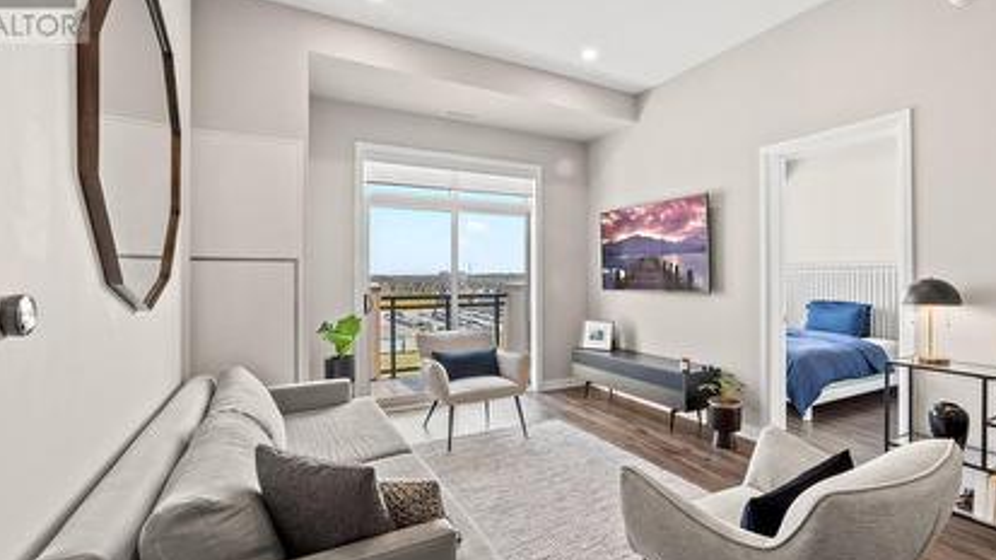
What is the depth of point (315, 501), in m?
1.180
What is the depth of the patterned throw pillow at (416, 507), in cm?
135.1
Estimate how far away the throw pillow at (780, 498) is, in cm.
135.5
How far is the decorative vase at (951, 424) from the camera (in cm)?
238.3
